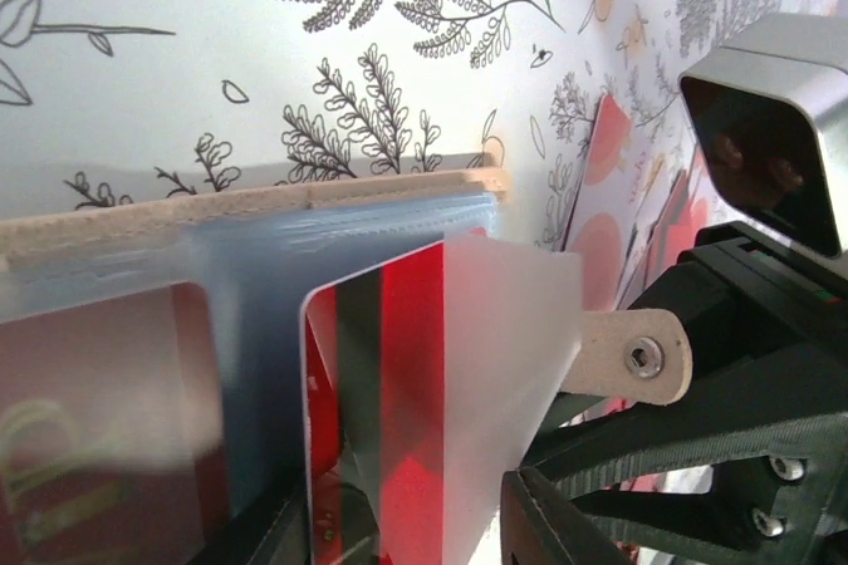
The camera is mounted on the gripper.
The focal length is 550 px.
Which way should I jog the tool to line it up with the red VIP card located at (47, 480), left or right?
Left
